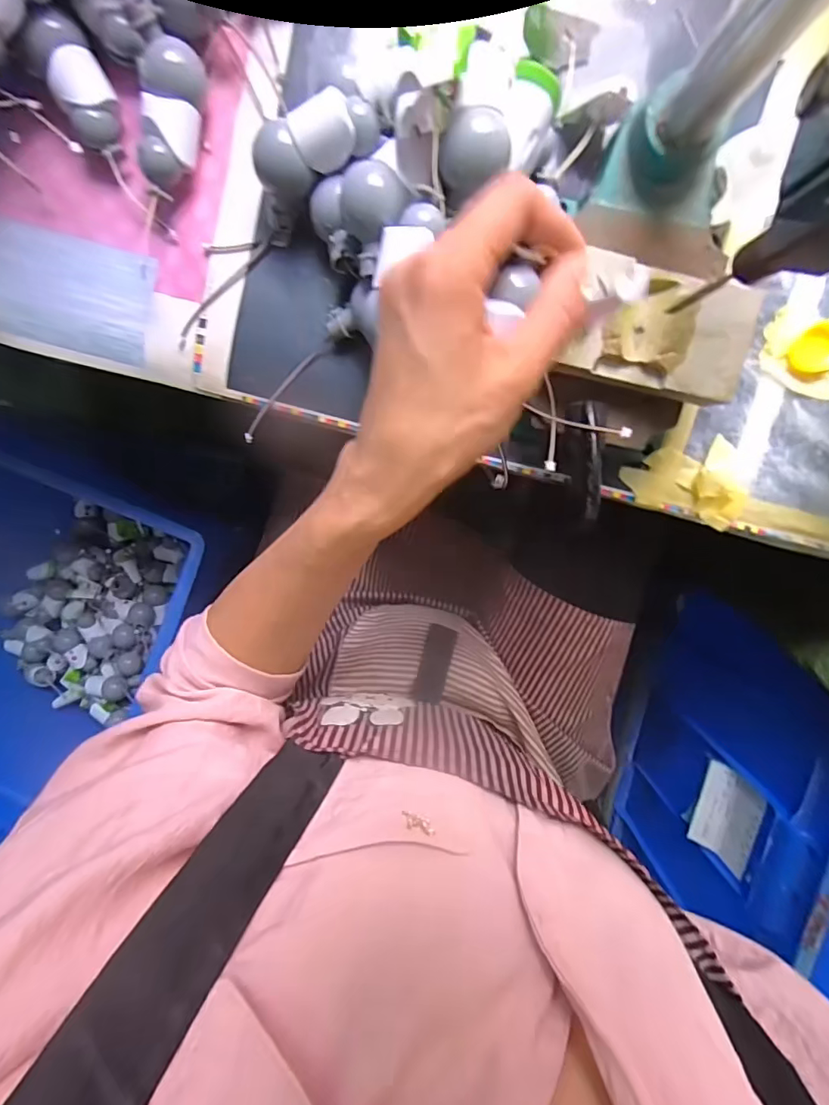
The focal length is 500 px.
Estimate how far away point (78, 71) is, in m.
0.28
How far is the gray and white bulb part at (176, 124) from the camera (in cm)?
29.8
